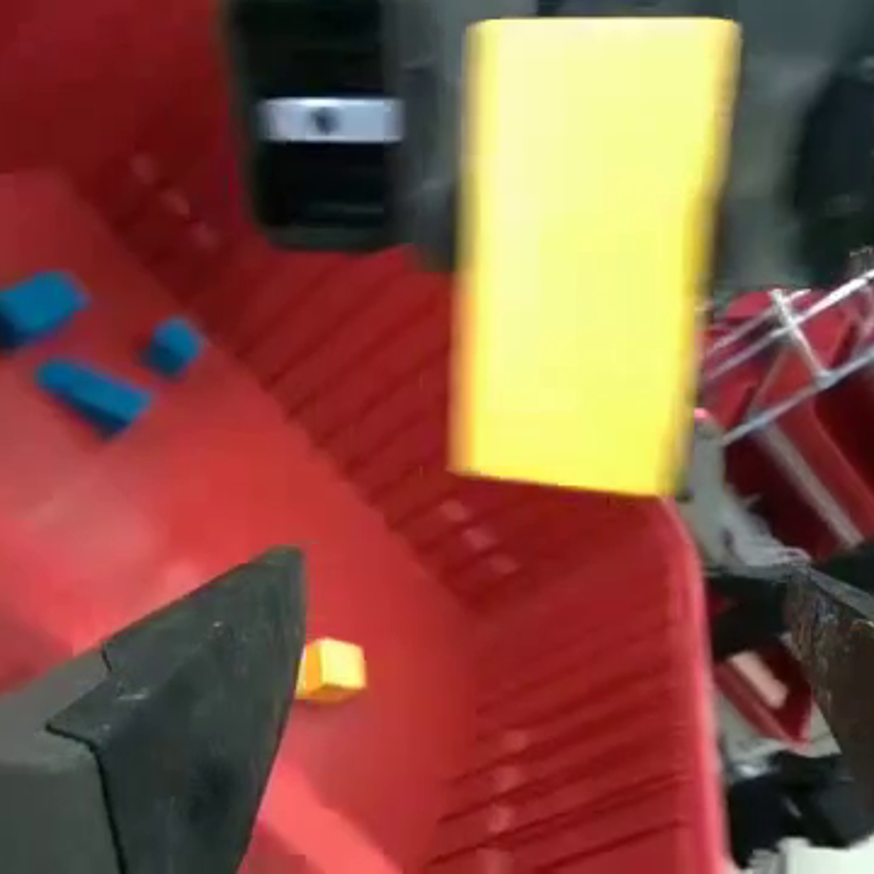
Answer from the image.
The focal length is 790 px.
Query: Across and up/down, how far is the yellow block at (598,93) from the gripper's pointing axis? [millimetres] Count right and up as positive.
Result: [6, 63]
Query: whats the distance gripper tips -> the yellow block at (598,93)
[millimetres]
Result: 64
